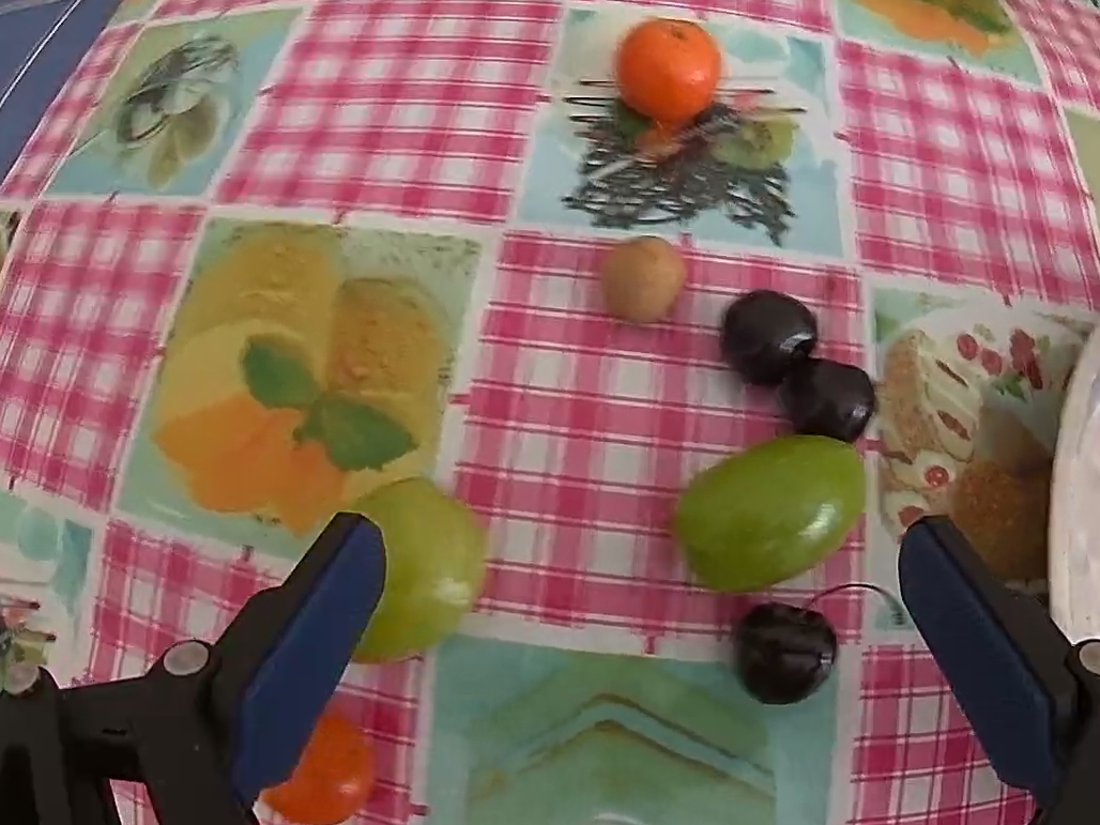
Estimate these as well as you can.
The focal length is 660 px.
Question: If the small orange fruit at x=668, y=74 and the dark cherry at x=787, y=648 were towed in a line straight toward the camera, would the dark cherry at x=787, y=648 be in front?
Answer: Yes.

Question: For a narrow frame that holds only half the photo, left or right, which half should go in so the green mango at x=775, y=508 is included?
Answer: Right.

